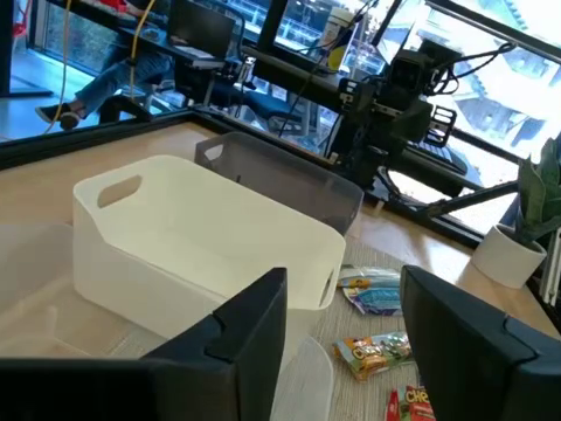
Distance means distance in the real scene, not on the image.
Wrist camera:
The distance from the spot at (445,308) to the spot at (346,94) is 58 centimeters.
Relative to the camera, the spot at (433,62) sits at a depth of 58 centimeters.
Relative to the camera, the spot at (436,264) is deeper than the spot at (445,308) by 52 centimeters.
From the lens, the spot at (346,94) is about 61 centimeters away.
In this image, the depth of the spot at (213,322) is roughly 7 centimeters.
